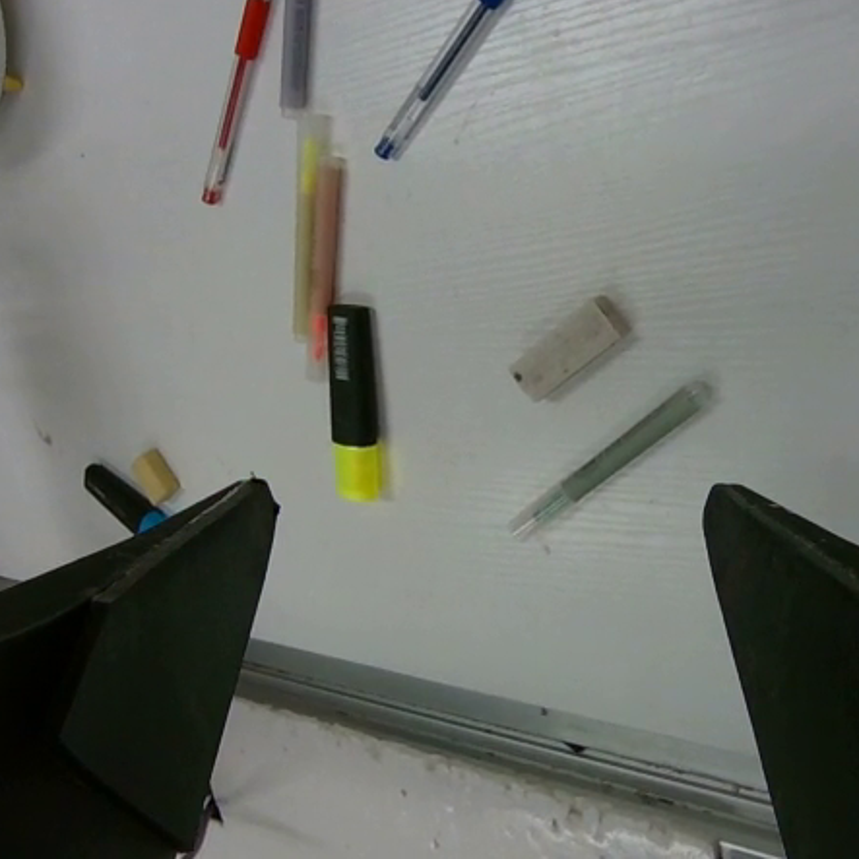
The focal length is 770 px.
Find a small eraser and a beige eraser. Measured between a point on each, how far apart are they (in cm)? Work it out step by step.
Small eraser: at (596, 326), depth ≈ 31.6 cm
Beige eraser: at (156, 479), depth ≈ 51.2 cm
Offset in the image plane ≈ 28.1 cm
Depth offset = 51.2 − 31.6 = 19.6 cm
Distance = √(offset in the image plane² + depth offset²) = √(28.1² + 19.6²) = 34.3 cm
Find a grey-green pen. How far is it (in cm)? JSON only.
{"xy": [691, 398], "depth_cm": 30.8}
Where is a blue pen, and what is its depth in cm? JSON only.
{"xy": [415, 111], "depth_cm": 34.5}
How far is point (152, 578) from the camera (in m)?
0.098
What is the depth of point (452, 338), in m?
0.367
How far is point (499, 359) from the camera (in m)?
0.356
